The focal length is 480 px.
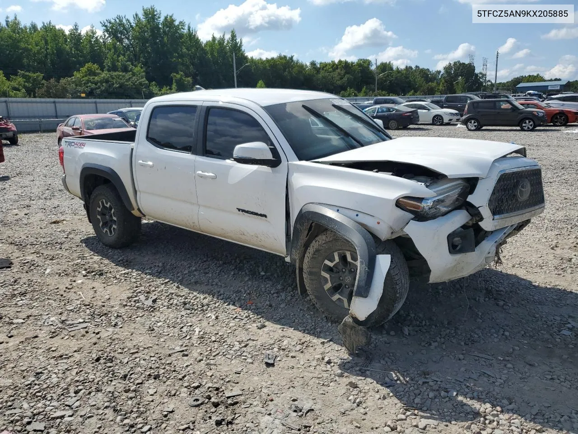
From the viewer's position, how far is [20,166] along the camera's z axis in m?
14.8

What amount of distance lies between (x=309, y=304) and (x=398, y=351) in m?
1.06

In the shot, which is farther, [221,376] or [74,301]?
[74,301]

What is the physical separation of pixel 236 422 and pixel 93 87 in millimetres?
66542

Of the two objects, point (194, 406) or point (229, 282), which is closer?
point (194, 406)

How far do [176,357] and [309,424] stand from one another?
1277 millimetres

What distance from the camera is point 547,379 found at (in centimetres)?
326

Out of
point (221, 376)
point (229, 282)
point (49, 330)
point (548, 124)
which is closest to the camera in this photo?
point (221, 376)

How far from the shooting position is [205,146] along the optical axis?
15.9 feet

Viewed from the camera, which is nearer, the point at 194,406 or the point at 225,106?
the point at 194,406

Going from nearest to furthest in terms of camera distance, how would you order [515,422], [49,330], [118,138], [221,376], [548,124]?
1. [515,422]
2. [221,376]
3. [49,330]
4. [118,138]
5. [548,124]

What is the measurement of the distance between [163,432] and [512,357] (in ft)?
8.30

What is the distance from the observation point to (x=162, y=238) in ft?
21.9

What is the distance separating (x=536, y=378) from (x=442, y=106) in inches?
1290

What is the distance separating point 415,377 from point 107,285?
132 inches

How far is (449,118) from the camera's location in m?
27.6

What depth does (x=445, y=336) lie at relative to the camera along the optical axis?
12.7 feet

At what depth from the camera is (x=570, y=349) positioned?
11.9 feet

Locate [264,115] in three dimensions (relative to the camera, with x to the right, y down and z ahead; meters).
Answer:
(-0.23, -0.94, 4.44)

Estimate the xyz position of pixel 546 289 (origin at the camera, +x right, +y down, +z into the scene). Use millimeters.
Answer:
(2503, 706, 4648)

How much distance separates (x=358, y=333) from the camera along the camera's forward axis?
3496mm

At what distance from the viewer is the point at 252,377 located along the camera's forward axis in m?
3.43

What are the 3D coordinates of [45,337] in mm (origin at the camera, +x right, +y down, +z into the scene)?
(-2069, 1026, 4055)
